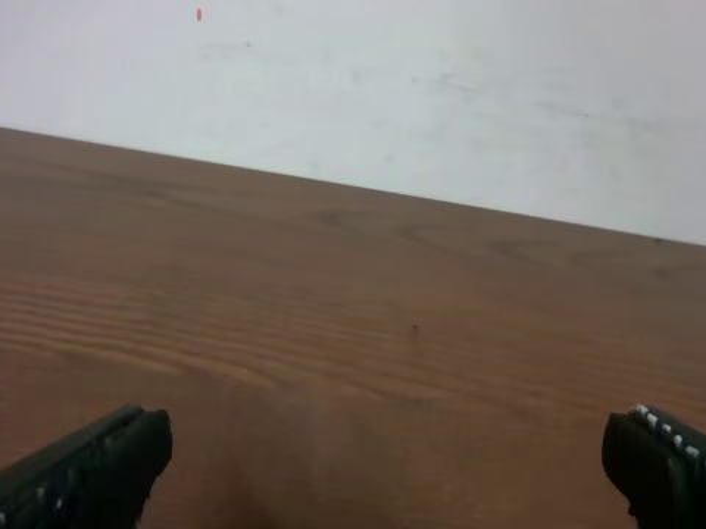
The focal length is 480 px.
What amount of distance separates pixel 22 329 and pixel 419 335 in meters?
0.28

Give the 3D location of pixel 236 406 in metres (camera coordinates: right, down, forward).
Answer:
(-0.071, 0.087, 0.299)

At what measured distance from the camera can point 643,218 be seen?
0.61 m

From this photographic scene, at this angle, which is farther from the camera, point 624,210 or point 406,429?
point 624,210

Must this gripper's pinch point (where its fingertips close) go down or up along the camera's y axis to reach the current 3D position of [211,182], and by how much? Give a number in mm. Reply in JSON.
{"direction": "up", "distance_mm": 126}

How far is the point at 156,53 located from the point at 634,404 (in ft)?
1.94

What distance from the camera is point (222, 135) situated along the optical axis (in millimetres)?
595

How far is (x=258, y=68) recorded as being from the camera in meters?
0.55

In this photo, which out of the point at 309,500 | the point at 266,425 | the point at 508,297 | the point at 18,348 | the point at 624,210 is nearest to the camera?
the point at 309,500

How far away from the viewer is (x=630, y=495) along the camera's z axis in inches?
3.30

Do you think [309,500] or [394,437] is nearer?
[309,500]

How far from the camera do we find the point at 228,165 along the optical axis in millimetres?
606

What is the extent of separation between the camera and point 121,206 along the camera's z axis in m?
0.48

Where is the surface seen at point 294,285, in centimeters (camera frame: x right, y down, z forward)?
(-4.8, 1.8, 41.2)

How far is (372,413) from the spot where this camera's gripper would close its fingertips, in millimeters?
221

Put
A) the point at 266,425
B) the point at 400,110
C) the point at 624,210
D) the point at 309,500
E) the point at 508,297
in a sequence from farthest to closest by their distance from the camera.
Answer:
the point at 624,210
the point at 400,110
the point at 508,297
the point at 266,425
the point at 309,500

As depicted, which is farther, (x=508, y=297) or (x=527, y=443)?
(x=508, y=297)

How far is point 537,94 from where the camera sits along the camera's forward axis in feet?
1.77

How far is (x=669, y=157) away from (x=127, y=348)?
0.62 m

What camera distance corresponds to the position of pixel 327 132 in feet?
1.92

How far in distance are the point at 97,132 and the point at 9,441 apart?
44.6 centimetres

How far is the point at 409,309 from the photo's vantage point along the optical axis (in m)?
0.41

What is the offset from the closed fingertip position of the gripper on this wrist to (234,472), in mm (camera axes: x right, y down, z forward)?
(-70, 78, 167)

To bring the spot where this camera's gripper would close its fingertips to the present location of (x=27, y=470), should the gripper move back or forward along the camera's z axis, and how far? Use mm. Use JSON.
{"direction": "back", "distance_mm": 25}

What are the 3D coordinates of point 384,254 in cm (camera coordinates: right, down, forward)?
(3.2, -0.9, 47.5)

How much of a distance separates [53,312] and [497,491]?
0.32 metres

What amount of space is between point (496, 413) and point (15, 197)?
465 millimetres
